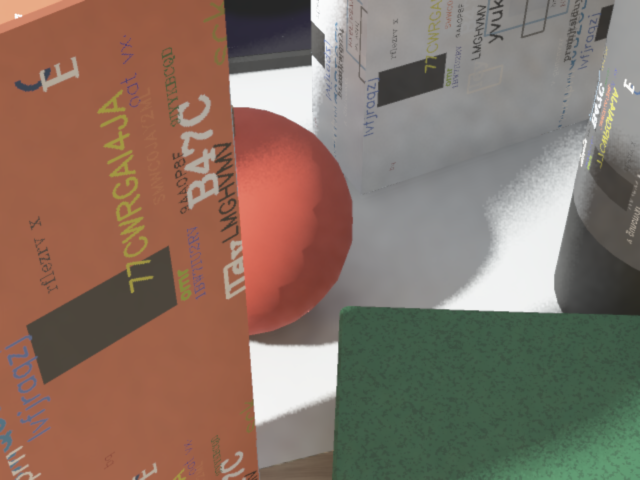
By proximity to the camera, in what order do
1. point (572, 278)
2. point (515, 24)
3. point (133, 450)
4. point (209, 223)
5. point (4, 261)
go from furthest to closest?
point (515, 24)
point (572, 278)
point (133, 450)
point (209, 223)
point (4, 261)

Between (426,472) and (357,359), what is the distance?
0.039 m

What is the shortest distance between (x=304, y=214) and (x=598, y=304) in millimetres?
98

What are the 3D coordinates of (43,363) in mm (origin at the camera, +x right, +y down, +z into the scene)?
(-48, 21, 172)

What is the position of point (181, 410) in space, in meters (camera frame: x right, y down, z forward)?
(-0.029, 0.036, 0.209)

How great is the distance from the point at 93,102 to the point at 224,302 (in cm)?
6.1

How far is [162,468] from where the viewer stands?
21.5 cm

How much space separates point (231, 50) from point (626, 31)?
21.3cm

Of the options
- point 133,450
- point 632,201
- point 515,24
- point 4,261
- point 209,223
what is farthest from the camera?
point 515,24

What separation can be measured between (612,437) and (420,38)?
0.154 meters

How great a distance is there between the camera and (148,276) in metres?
0.179

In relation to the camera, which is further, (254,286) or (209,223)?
(254,286)

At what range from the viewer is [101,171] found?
0.158 m

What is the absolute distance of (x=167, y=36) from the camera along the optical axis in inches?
6.03

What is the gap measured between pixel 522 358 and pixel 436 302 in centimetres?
6.9

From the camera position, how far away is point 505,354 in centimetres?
26.9

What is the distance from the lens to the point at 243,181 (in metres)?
0.281

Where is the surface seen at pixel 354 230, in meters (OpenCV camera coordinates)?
(0.013, -0.003, 0.361)

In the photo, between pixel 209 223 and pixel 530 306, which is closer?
pixel 209 223

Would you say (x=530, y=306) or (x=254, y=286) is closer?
(x=254, y=286)

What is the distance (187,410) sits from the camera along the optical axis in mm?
210

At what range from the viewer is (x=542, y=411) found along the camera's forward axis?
0.835ft

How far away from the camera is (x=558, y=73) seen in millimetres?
383
